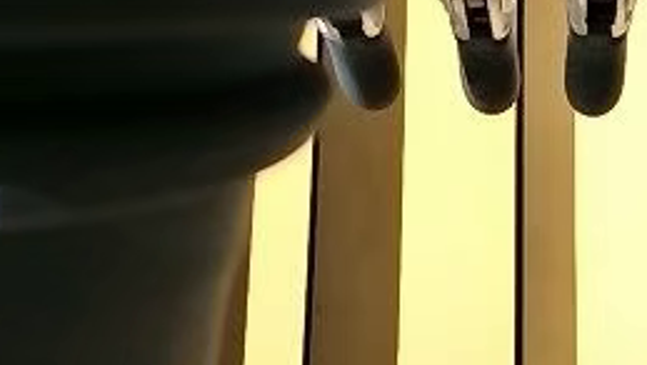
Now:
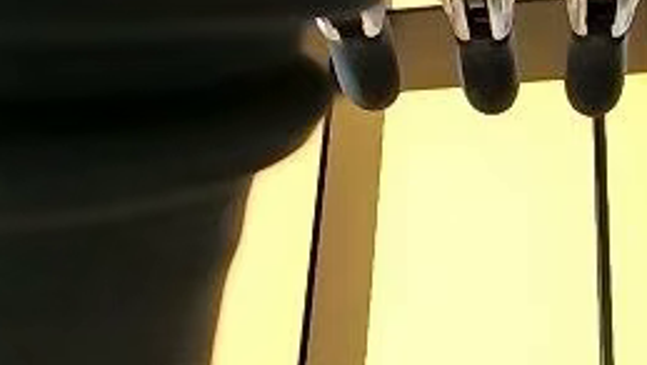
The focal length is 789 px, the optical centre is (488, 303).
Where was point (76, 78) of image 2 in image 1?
on the gripper
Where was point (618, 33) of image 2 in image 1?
on the gripper
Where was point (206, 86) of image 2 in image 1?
on the gripper
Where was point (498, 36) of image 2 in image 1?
on the gripper
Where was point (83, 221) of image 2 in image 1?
on the gripper
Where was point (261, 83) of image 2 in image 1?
on the gripper
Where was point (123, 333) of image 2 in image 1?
on the gripper
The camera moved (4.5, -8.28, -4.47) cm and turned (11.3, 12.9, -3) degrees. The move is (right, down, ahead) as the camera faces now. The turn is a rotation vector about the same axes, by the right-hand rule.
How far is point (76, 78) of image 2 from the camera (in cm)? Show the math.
In image 1: it moves with the camera, so can't triangulate
Depth ≈ 5.4 cm
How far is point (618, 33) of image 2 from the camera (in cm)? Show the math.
In image 1: it moves with the camera, so can't triangulate
Depth ≈ 16.2 cm
